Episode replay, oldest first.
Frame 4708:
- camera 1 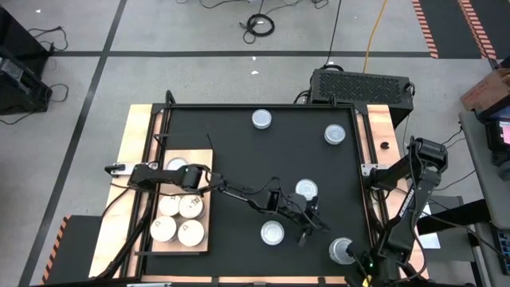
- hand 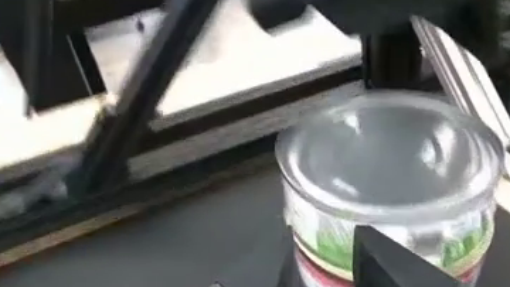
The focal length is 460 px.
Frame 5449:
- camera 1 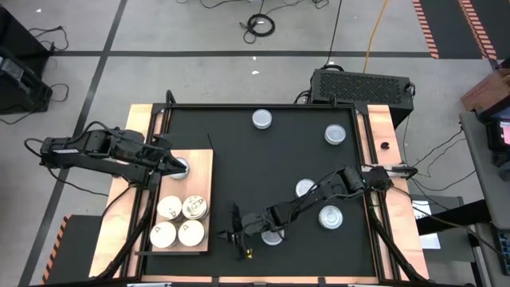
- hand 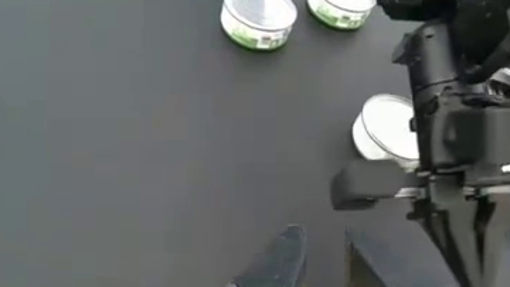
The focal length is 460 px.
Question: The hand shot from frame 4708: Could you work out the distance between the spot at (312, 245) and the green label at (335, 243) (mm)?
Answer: 12 mm

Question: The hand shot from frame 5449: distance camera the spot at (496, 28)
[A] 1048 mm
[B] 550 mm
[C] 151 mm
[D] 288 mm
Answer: [D]

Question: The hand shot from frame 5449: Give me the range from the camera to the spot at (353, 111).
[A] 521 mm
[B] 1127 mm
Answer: [A]

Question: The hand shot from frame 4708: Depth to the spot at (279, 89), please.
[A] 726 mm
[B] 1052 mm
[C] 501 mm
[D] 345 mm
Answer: [D]

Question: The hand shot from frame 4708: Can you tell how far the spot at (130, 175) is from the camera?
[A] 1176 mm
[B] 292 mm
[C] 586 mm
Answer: [B]

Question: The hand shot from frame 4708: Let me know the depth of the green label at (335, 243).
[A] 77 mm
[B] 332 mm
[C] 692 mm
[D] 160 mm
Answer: [D]

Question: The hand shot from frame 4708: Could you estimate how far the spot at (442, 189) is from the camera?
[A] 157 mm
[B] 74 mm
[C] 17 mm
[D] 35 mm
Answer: [A]

